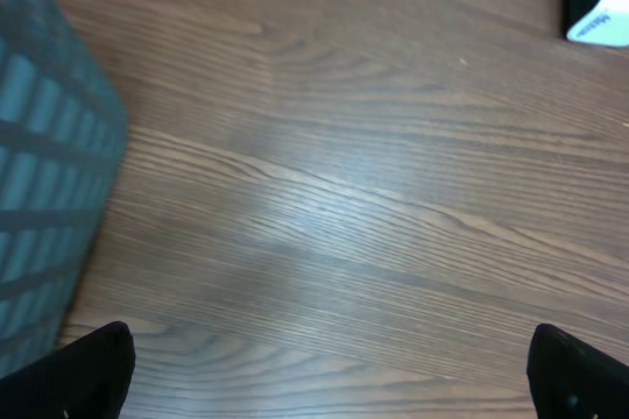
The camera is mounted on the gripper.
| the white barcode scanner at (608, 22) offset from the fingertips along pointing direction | 34.2 cm. |
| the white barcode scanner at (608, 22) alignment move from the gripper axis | 27.7 cm to the right and 7.6 cm up. |
